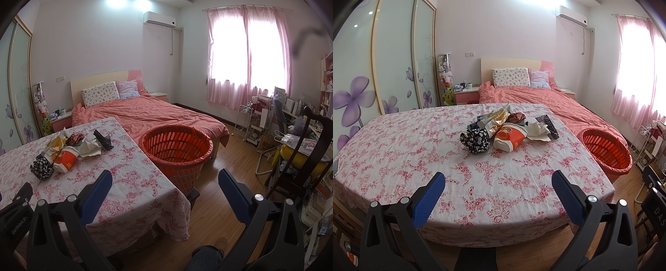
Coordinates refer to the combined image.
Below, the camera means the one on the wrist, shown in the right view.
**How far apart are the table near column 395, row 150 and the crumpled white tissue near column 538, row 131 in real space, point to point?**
roughly 0.474 meters

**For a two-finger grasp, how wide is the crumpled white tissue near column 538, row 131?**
roughly 0.075 meters

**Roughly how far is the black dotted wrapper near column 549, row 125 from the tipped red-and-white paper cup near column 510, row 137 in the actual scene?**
roughly 0.152 meters

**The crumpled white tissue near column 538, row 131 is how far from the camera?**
roughly 0.378 meters

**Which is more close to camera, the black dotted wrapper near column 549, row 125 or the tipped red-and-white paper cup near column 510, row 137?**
the tipped red-and-white paper cup

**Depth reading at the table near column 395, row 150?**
roughly 0.328 meters

